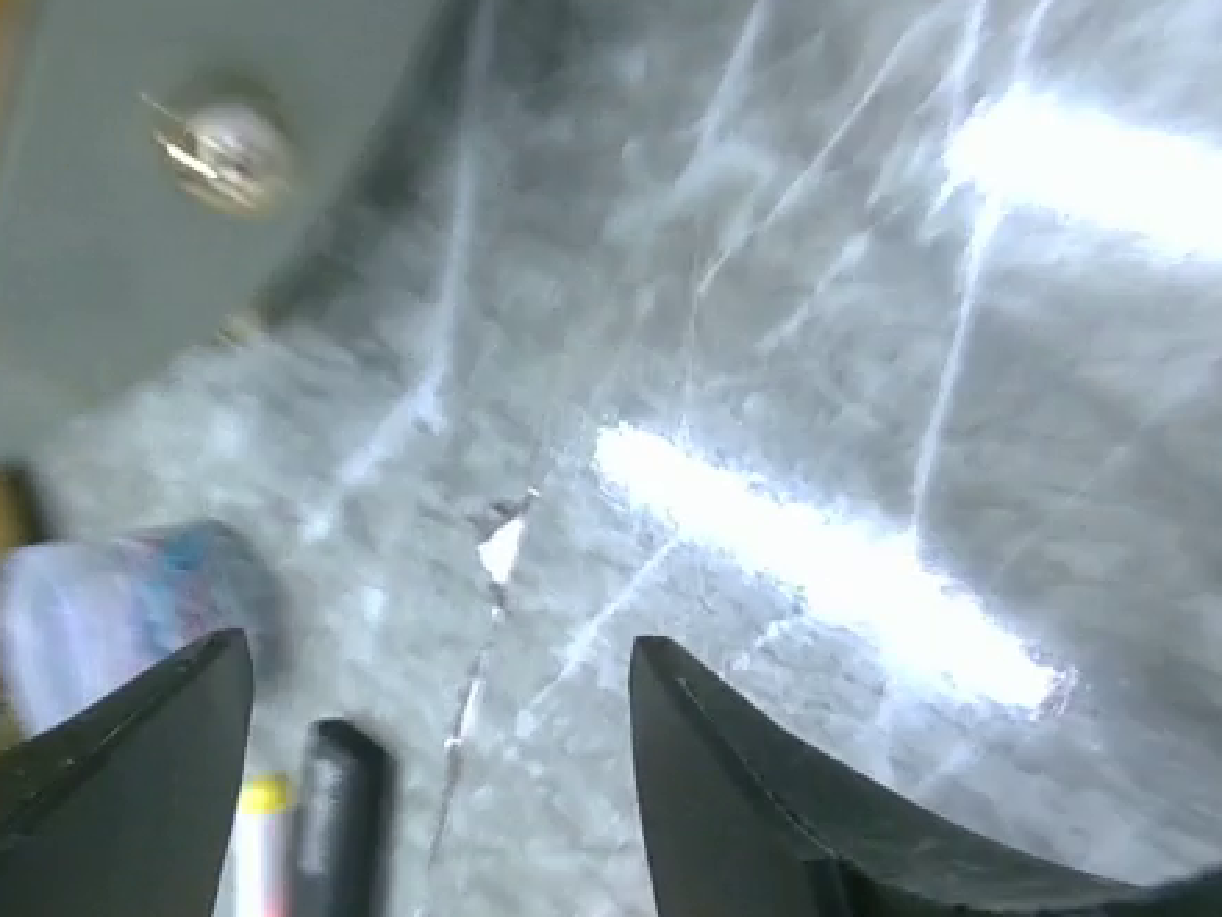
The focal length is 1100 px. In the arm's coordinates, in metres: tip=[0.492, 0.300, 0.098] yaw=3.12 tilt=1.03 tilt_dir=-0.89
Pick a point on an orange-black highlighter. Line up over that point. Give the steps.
Orange-black highlighter: pixel (337, 823)
Where the gripper would land: (738, 580)
Gap right in the picture ~ -0.107 m
Gap up in the picture ~ -0.078 m
Picture right, in the arm's axes = (cos(yaw), sin(yaw)) = (cos(3.12), sin(3.12)) = (-1.000, 0.022)
Picture up, in the arm's axes = (-sin(yaw), cos(yaw)) = (-0.022, -1.000)
Move = gap right * picture right + gap up * picture up = -0.107 * (-1.000, 0.022) + (-0.078) * (-0.022, -1.000) = (0.109, 0.076) m
Goal = tip + move = (0.492, 0.300) + (0.109, 0.076) = (0.601, 0.376) m
Length of the move = sqrt(0.109**2 + 0.076**2) = 0.133 m
Already lined up (within 0.02 m)? 0.133 >= 0.02, so no
